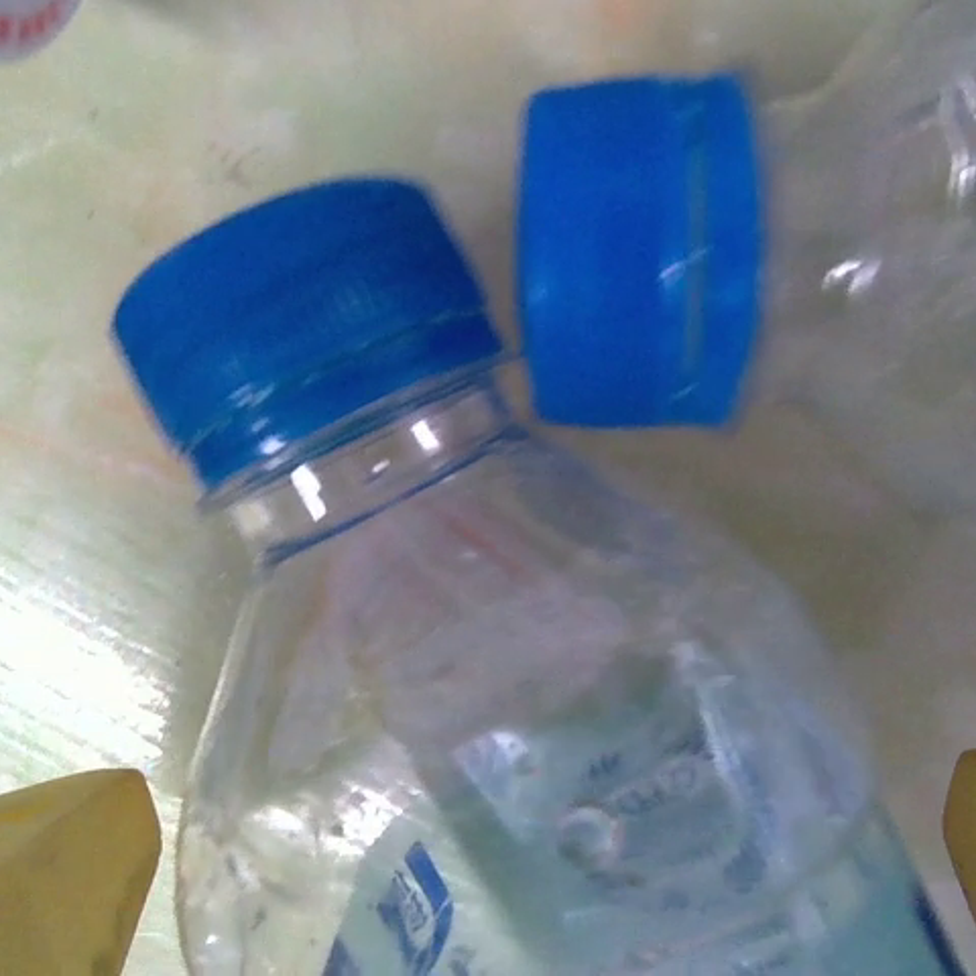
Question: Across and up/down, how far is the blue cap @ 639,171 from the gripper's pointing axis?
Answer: right 0.8 cm, up 6.8 cm

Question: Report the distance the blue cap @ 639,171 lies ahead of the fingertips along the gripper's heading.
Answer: approx. 0.7 cm

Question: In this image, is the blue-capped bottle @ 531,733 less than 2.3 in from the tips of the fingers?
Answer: yes

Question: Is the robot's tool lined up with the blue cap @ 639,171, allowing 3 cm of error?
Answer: no

